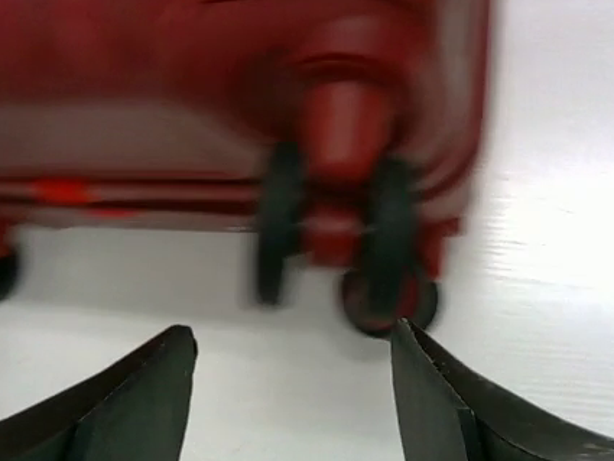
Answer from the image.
| the spot at pixel (x=477, y=87) range from camera | 0.234 m. |
| measured distance the spot at pixel (x=291, y=52) to the spot at pixel (x=460, y=244) | 0.234 m. |
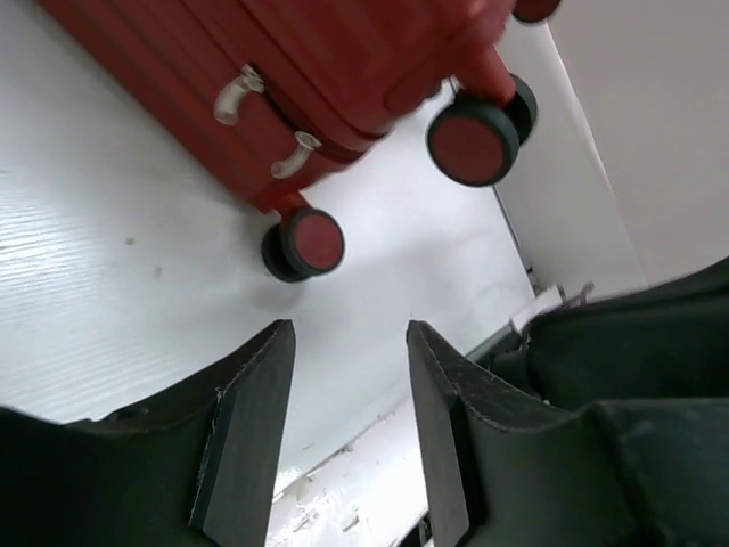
| the spot at pixel (x=517, y=258) range from camera | 0.670 m. |
| measured distance the spot at pixel (x=56, y=222) to the spot at pixel (x=496, y=282) | 0.498 m. |
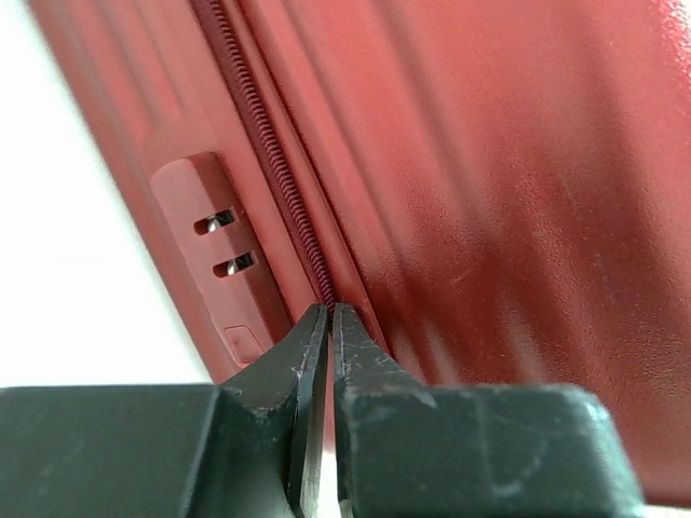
| the spot at pixel (x=507, y=83) range from camera | 0.120 m. |
| measured distance the spot at pixel (x=236, y=256) to the spot at pixel (x=507, y=83) | 0.109 m. |
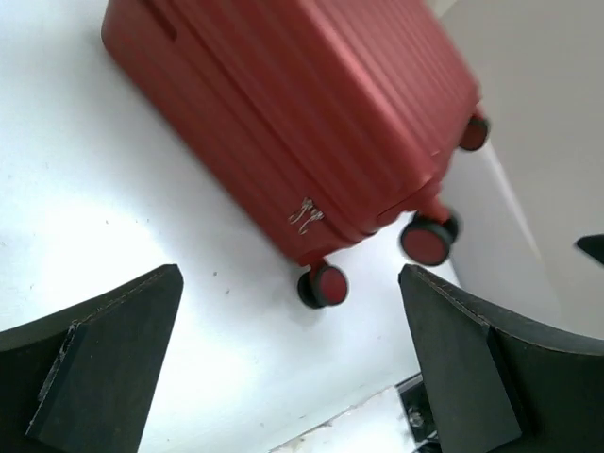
| the spot at pixel (x=451, y=102) range from camera | 0.464 m. |
| measured distance the spot at pixel (x=451, y=102) to the spot at pixel (x=532, y=308) | 0.566 m. |
